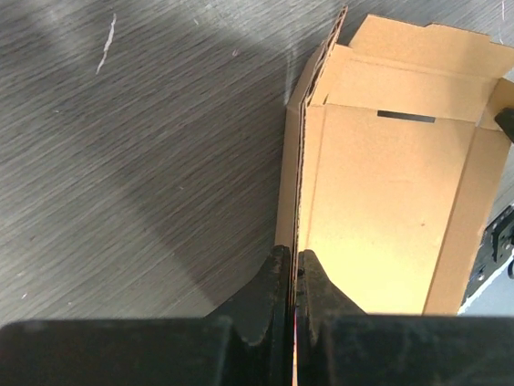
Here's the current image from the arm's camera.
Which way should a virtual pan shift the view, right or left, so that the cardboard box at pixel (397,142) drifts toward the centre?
right
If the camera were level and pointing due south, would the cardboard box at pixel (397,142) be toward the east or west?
west
